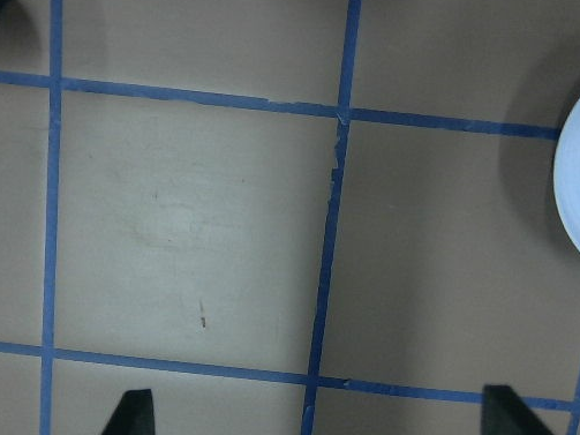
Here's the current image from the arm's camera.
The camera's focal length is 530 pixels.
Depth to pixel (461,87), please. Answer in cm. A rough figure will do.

44 cm

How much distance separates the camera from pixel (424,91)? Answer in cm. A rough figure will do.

44 cm

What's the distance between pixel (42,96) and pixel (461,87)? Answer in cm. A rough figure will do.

35 cm

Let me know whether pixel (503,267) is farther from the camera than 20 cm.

yep

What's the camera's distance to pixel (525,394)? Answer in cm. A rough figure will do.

50 cm

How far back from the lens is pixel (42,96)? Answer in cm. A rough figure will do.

44 cm

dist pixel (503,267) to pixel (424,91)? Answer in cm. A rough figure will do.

17 cm

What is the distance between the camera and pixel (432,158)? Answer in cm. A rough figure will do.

45 cm

